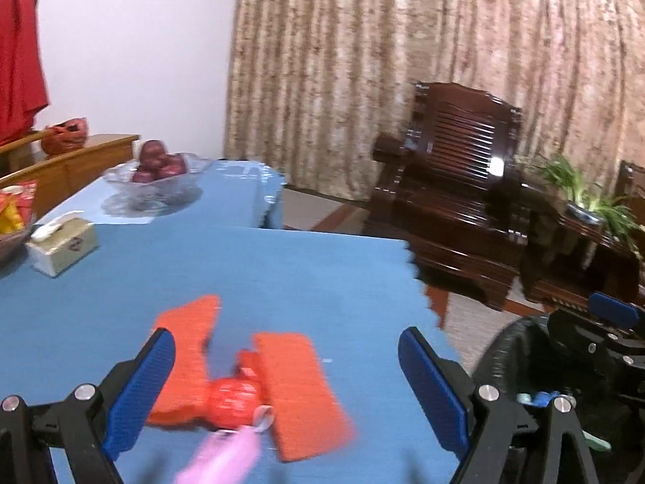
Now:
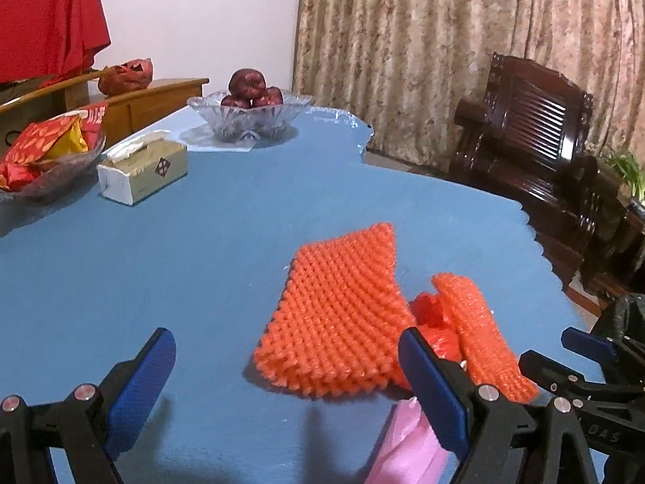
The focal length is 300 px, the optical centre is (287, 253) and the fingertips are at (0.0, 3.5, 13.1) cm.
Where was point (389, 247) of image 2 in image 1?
[207, 315]
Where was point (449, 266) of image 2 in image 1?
[295, 319]
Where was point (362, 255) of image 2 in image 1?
[187, 323]
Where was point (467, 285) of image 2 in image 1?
[289, 340]
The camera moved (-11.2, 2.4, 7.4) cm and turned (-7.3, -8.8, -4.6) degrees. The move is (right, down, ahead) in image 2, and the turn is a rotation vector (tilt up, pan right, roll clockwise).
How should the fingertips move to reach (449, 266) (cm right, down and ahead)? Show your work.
Same point in image 1: (295, 319)
Lens distortion: too large to triangulate
Depth by eye: about 28.9 cm
Right of the camera: about 17.5 cm
Down from the camera: about 1.4 cm
Offset = (right, down, depth) - fingertips = (17.5, 1.4, 28.9) - (0.0, 3.5, 13.1) = (17.5, -2.1, 15.8) cm
Would the fingertips close on that exact spot? no
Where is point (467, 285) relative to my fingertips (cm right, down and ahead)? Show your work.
Same point in image 1: (289, 340)
Lens distortion: too large to triangulate
Depth by eye: about 22.2 cm
Right of the camera: about 15.4 cm
Down from the camera: about 2.8 cm
Offset = (right, down, depth) - fingertips = (15.4, 2.8, 22.2) - (0.0, 3.5, 13.1) = (15.4, -0.7, 9.1) cm
Would the fingertips close on that exact spot? no
